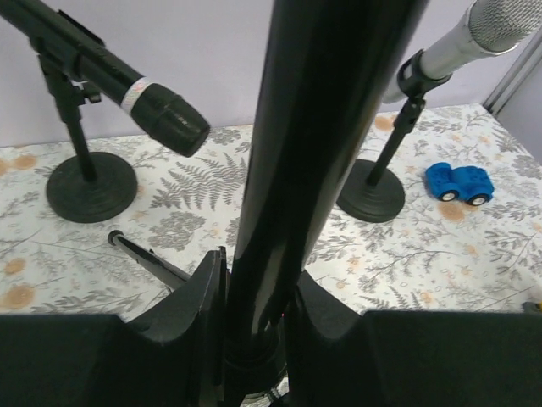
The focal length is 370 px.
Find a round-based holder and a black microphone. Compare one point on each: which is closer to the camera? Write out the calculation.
Round-based holder: pixel (86, 201), depth ≈ 45.0 cm
Black microphone: pixel (66, 44), depth ≈ 29.8 cm
Comparison: 29.8 < 45.0
Closer to the camera: black microphone
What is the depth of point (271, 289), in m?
0.094
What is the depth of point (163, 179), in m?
0.507
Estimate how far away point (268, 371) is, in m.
0.134
